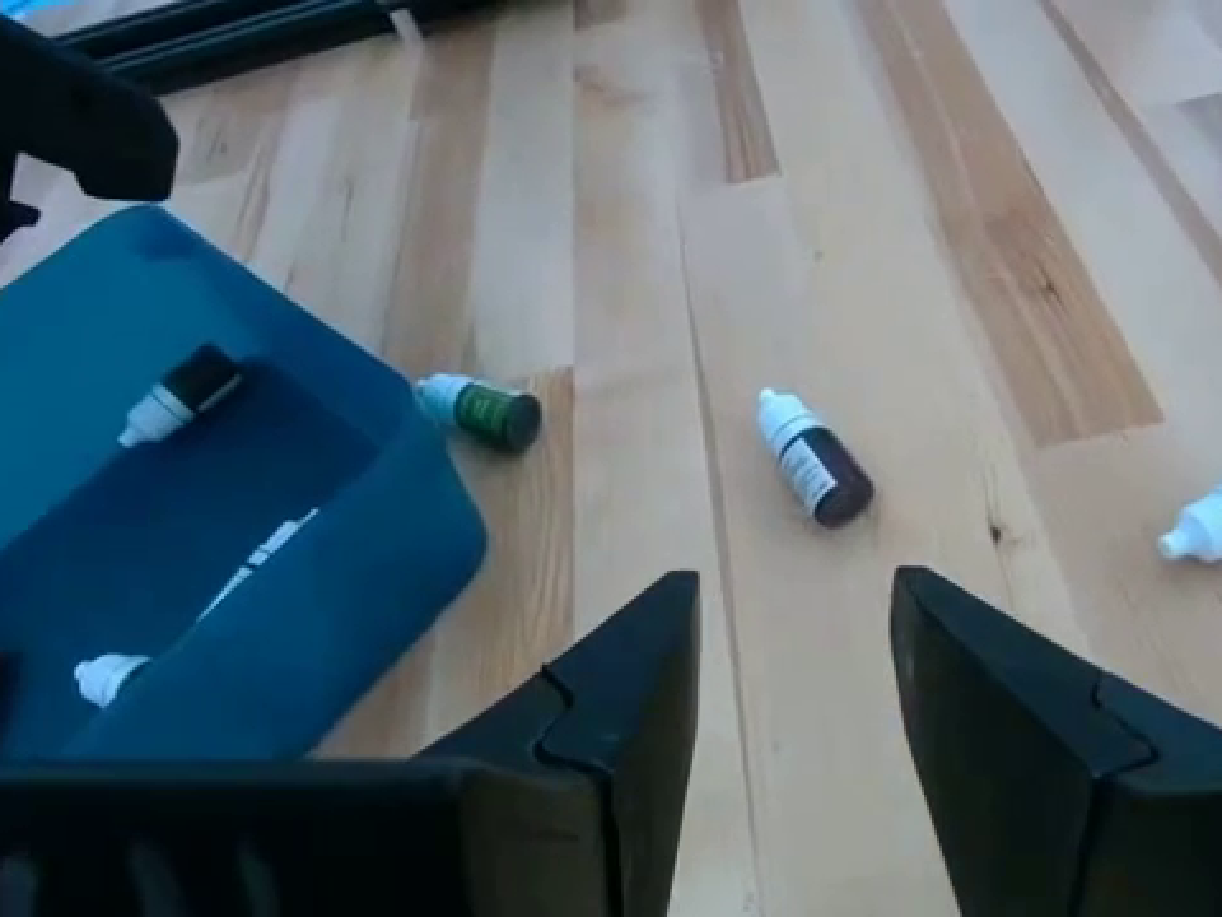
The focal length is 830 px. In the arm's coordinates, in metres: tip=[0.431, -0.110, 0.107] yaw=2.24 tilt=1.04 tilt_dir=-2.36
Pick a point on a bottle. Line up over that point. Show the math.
Bottle: at (831, 482)
Where the gripper would land: (855, 832)
Offset right in the image ~ 0.002 m
Offset up in the image ~ 0.084 m
Image right, in the arm's axes = (cos(yaw), sin(yaw)) = (cos(2.24), sin(2.24)) = (-0.620, 0.784)
Image up, in the arm's axes = (-sin(yaw), cos(yaw)) = (-0.784, -0.620)
Move = offset right * image right + offset up * image up = 0.002 * (-0.620, 0.784) + 0.084 * (-0.784, -0.620) = (-0.067, -0.051) m
Target = tip + move = (0.431, -0.110) + (-0.067, -0.051) = (0.364, -0.161) m
Distance to move = sqrt((-0.067)**2 + (-0.051)**2) = 0.084 m
Lined up before moving (within 0.02 m)? 0.084 >= 0.02, so no
